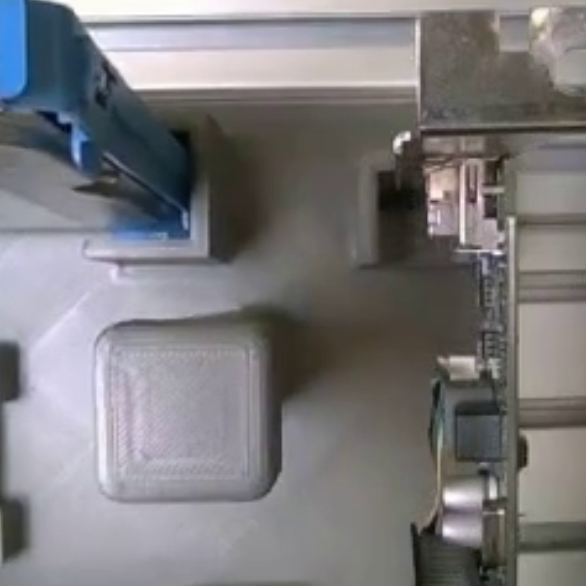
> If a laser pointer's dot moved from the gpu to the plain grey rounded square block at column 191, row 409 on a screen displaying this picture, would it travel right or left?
Left.
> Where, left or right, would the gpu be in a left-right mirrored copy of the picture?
Left.
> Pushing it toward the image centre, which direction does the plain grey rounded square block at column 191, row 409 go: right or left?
Right.
